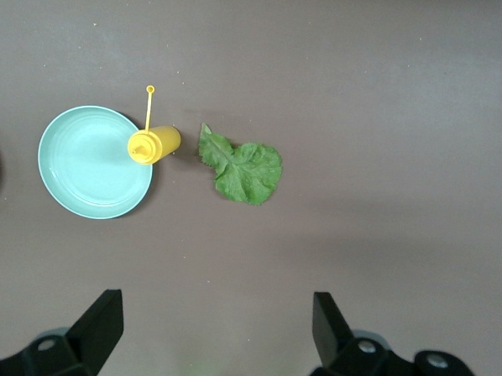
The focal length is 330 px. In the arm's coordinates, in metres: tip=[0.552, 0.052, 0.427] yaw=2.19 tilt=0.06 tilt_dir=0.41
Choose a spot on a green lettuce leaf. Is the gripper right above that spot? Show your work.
Green lettuce leaf: at (248, 169)
Where the gripper would land: (236, 174)
Error right in the image ≈ 0.022 m
Error up in the image ≈ 0.008 m
Image right, in the arm's axes = (cos(yaw), sin(yaw)) = (cos(2.19), sin(2.19)) = (-0.580, 0.814)
Image up, in the arm's axes = (-sin(yaw), cos(yaw)) = (-0.814, -0.580)
Move = error right × image right + error up × image up = 0.022 × (-0.580, 0.814) + 0.008 × (-0.814, -0.580) = (-0.019, 0.013) m
Target = tip + move = (0.552, 0.052) + (-0.019, 0.013) = (0.533, 0.065) m
Distance to move = √((-0.019)² + 0.013²) = 0.023 m
Lined up (within 0.02 m)? 0.023 ≥ 0.02, so no
